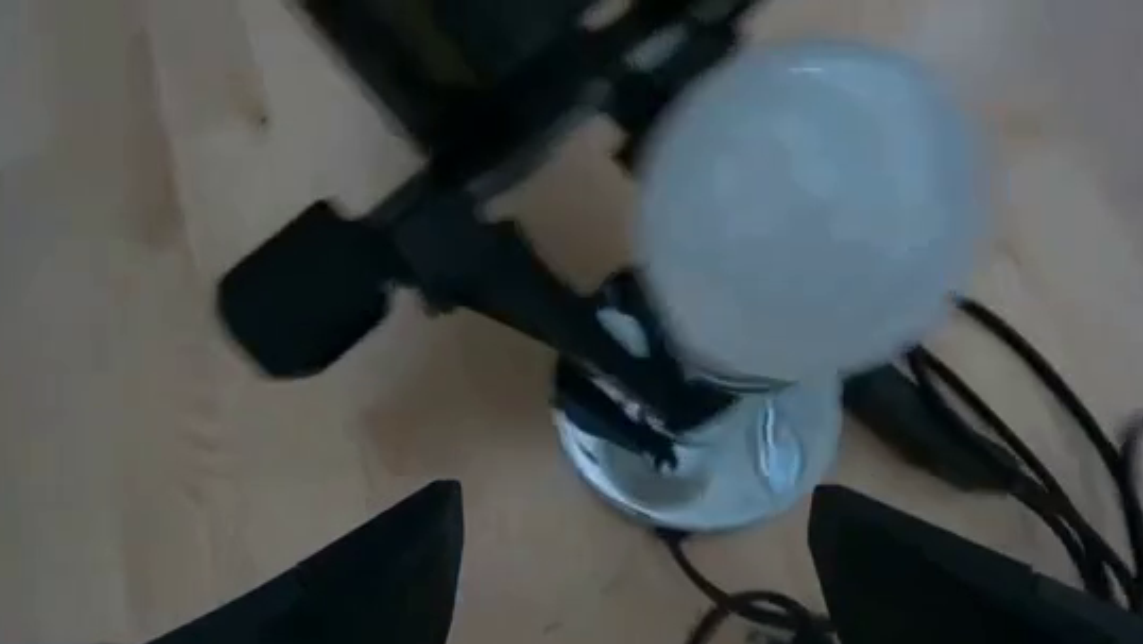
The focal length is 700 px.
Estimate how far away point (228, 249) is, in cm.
25.9
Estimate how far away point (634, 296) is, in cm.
19.2
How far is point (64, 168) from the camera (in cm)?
26.9
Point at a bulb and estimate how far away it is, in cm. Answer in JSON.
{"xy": [808, 226], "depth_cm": 12.0}
